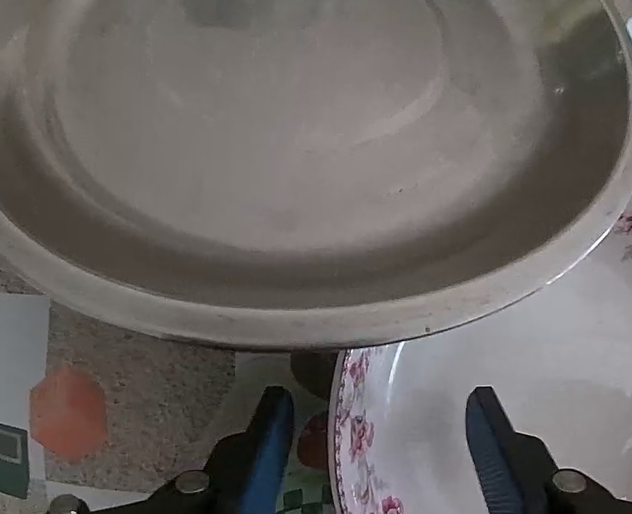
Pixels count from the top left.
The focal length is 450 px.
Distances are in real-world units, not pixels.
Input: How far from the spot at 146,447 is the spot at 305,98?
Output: 4.8 inches
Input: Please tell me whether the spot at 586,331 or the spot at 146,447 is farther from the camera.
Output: the spot at 586,331
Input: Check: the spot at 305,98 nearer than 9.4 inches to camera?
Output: yes
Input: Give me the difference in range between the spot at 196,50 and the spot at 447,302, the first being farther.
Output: 2.3 inches
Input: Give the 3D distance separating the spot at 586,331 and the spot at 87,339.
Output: 7.1 inches
